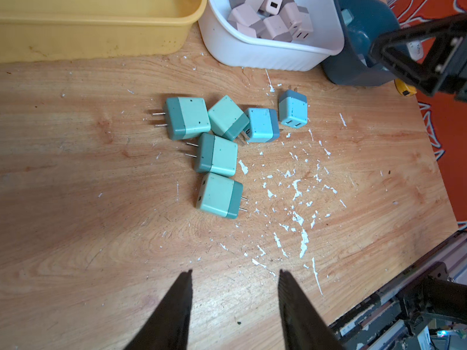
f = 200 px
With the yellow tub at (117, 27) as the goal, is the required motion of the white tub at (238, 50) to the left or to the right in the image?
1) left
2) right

1

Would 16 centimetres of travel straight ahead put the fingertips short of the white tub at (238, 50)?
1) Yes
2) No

1

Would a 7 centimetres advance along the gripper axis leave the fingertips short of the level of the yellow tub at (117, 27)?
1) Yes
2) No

1

